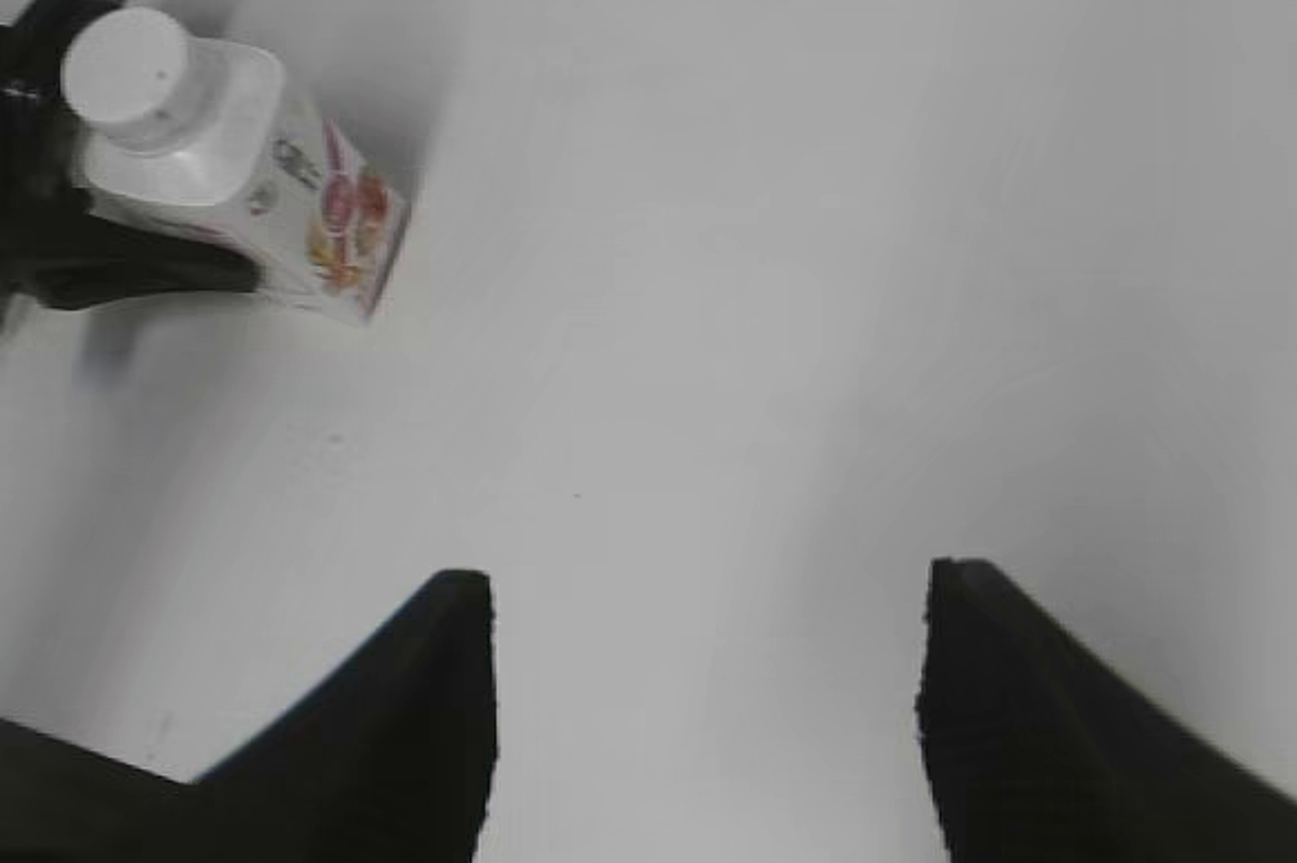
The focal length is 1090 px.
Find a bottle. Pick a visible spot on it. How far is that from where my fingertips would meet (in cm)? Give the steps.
Where the fingertips would meet: at (710, 647), depth ≈ 12.1 cm
Bottle: at (206, 146), depth ≈ 32.6 cm
Ahead = object depth − fingertip depth = 32.6 − 12.1 = 20.5 cm
Right of the fingertips ≈ -15.1 cm
Down from the fingertips ≈ -10.5 cm
Distance = √(ahead² + right² + down²) = √(20.5² + (-15.1)² + (-10.5)²) = 27.5 cm
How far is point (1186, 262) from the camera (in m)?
0.388
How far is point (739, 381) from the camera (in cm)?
39.4
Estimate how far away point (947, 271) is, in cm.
39.7
